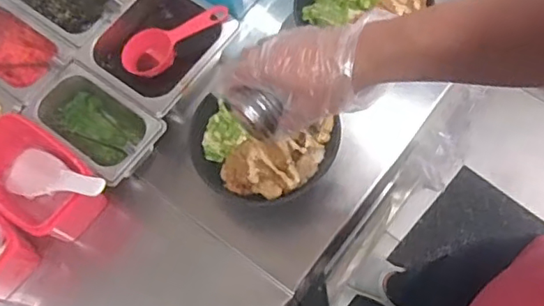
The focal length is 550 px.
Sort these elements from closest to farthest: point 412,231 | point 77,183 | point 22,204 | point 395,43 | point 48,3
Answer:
point 395,43 → point 77,183 → point 22,204 → point 48,3 → point 412,231

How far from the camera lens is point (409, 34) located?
0.458 meters

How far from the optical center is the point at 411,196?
1480mm

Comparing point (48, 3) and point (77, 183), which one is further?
point (48, 3)

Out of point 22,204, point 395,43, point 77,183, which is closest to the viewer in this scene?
point 395,43

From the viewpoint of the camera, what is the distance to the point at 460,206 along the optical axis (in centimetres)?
147.2

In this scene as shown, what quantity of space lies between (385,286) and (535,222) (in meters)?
0.478

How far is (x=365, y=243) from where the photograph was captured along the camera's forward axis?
47.98 inches

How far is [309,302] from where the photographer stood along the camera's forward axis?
1.382 meters

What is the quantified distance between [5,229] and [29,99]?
179mm

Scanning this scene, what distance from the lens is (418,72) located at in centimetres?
47.2

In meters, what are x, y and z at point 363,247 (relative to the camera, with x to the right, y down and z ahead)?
(0.205, 0.211, 1.218)

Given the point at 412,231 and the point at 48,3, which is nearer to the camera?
the point at 48,3

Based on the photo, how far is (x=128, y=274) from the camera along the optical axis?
0.735 meters

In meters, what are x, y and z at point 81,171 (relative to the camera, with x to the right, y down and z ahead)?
(-0.226, 0.024, 0.679)

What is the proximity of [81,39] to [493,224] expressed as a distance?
1147 millimetres

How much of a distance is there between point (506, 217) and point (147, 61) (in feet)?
3.601

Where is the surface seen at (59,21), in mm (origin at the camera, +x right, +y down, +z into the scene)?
(-313, -194, 863)

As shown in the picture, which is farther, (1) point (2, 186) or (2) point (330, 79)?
(1) point (2, 186)

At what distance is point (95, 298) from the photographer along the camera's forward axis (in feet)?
2.345

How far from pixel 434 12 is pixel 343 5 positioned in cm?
31.6

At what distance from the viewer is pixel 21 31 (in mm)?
851

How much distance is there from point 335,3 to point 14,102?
1.466 feet
